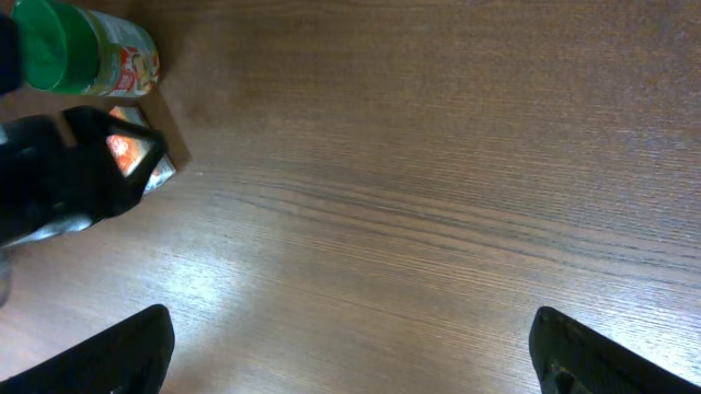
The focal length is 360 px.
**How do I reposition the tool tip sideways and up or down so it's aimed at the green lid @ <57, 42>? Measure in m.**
0.210 meters to the left, then 0.067 meters up

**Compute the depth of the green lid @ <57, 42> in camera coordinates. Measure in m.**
0.254 meters

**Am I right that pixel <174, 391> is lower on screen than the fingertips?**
yes

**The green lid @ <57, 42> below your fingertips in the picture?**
no

